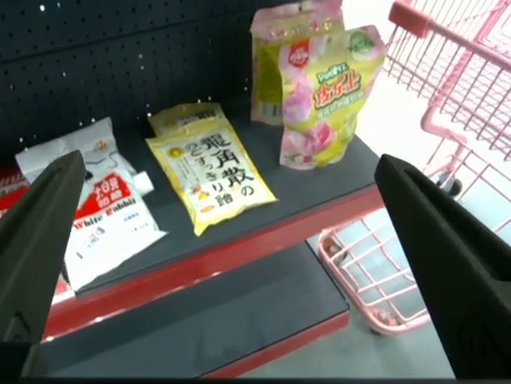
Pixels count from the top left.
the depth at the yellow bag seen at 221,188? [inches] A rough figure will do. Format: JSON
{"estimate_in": 21}

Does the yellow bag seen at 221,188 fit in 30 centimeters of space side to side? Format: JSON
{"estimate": true}

